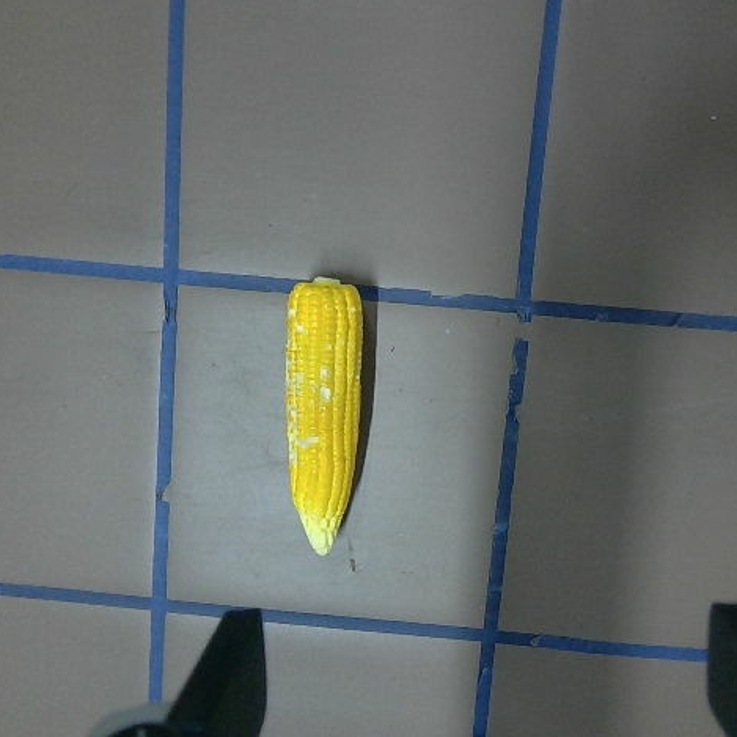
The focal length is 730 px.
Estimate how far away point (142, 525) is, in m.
0.518
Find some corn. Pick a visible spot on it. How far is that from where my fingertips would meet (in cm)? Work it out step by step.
Where the fingertips would meet: at (480, 623), depth: about 16.0 cm
Corn: at (322, 308), depth: about 46.2 cm
Ahead = object depth - fingertip depth = 46.2 - 16.0 = 30.2 cm
Right of the fingertips: about -7.8 cm
Down from the fingertips: about -9.0 cm
Total distance = sqrt(ahead^2 + right^2 + down^2) = sqrt(30.2^2 + (-7.8)^2 + (-9.0)^2) = 32.5 cm
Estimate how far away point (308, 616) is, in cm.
52.6
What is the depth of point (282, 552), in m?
0.519
